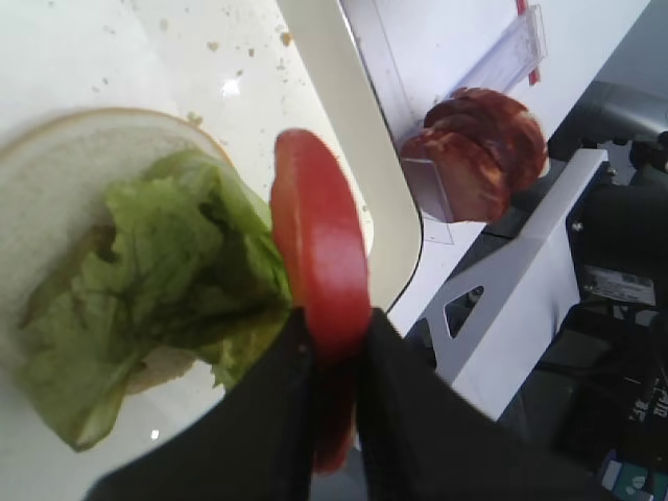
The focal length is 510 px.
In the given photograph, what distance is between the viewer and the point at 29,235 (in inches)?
5.40

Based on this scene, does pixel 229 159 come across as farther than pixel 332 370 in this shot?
Yes

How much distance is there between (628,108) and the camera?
87.5cm

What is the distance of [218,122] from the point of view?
0.618ft

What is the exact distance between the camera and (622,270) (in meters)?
0.391

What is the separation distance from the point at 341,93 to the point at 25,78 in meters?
0.116

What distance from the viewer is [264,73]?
200 millimetres

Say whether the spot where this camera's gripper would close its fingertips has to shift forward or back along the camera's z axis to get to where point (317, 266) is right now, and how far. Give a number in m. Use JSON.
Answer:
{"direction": "back", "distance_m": 0.027}

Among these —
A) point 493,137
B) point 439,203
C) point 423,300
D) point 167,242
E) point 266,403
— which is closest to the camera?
point 266,403

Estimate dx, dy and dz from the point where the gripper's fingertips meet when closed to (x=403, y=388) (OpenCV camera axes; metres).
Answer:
(0.010, -0.003, -0.041)

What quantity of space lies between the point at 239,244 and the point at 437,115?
13.6 cm

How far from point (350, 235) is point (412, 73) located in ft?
0.638

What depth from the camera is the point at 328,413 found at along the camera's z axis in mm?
107

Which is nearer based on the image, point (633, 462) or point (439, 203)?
point (439, 203)

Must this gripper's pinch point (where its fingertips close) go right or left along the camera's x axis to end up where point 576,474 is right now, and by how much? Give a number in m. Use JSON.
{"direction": "right", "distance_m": 0.025}

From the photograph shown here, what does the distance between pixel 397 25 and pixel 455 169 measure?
81mm

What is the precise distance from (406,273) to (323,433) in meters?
0.150

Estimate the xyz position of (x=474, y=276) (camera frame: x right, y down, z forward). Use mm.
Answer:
(115, 41, 422)

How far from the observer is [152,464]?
59 mm

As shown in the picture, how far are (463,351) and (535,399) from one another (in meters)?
2.296

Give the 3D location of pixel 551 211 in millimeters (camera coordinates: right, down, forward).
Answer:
(164, -12, 389)

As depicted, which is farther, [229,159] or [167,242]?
[229,159]

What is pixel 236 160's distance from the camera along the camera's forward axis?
19.7 centimetres

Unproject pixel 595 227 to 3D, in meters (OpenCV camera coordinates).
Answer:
(0.197, 0.000, 0.390)

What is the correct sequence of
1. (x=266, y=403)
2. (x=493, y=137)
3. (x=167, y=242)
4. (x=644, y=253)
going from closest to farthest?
(x=266, y=403)
(x=167, y=242)
(x=493, y=137)
(x=644, y=253)

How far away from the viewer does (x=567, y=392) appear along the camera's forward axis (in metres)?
2.420

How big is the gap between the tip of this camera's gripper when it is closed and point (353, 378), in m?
0.016
